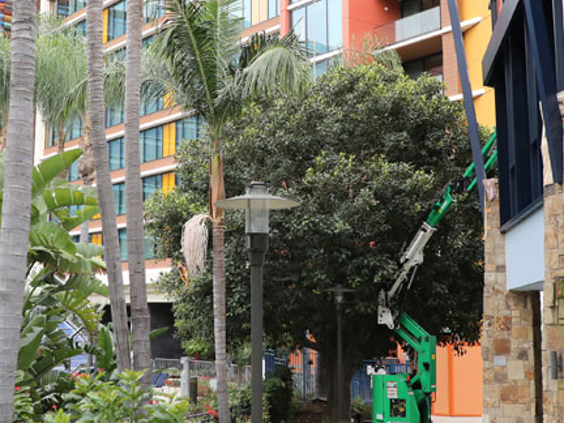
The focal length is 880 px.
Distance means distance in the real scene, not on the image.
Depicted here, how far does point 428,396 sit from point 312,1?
19916mm

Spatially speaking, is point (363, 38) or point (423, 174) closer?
point (423, 174)

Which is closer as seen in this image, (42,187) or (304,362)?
(42,187)

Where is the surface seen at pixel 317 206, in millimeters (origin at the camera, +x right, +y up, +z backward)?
(832, 116, -20701)

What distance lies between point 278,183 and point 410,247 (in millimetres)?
3955

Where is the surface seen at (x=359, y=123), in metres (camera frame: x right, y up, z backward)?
(1.90, 2.17, -21.66)

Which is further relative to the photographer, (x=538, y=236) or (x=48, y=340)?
(x=48, y=340)

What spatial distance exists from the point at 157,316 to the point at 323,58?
18323mm

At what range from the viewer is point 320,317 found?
22.2m

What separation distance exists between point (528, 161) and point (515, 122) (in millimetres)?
949

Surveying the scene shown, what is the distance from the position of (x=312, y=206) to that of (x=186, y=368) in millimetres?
9817

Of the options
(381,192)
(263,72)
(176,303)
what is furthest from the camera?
(176,303)

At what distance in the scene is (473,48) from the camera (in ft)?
97.9

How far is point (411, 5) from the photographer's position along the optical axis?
1370 inches

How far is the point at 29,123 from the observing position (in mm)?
8612

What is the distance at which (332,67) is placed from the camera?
23346 mm

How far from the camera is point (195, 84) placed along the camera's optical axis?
57.0 feet

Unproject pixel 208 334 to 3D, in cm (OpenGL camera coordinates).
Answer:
(-192, -318, -2300)

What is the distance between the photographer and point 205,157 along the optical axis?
23820 millimetres

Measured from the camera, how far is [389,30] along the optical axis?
109ft

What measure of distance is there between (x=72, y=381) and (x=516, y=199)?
7126 millimetres

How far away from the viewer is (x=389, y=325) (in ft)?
65.7

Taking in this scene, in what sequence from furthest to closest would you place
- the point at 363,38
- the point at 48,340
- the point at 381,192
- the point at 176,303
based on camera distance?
the point at 363,38
the point at 176,303
the point at 381,192
the point at 48,340
